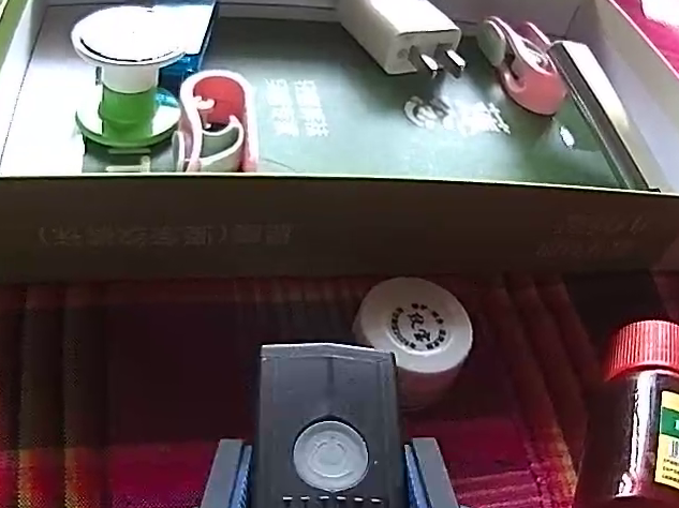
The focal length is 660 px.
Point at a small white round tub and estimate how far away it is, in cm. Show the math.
Pixel: (415, 328)
Edges: (379, 282), (453, 381)
Size in the image = √((453 − 379)² + (381 − 282)²) = 124 px
Actual size ≈ 2.9 cm
Depth = focal length × actual size ÷ size in the image = 660 × 2.9 ÷ 124 = 15.4 cm
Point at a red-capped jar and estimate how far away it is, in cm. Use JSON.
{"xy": [646, 473], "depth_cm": 11.9}
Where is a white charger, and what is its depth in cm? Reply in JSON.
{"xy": [399, 23], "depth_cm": 22.6}
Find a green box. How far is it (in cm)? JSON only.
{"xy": [345, 226], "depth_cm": 15.8}
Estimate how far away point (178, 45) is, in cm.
17.3
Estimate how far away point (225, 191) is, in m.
0.141
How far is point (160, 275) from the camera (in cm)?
16.2
